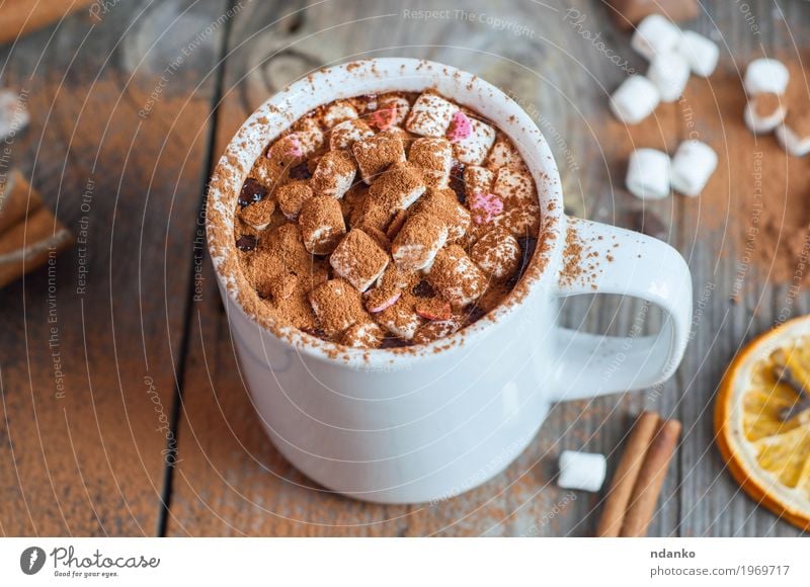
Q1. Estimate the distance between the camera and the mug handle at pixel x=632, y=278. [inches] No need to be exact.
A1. About 14 in.

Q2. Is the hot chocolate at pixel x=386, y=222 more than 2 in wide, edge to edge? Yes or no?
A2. Yes.

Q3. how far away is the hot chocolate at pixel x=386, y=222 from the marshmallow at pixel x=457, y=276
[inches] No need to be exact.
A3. About 1 in.

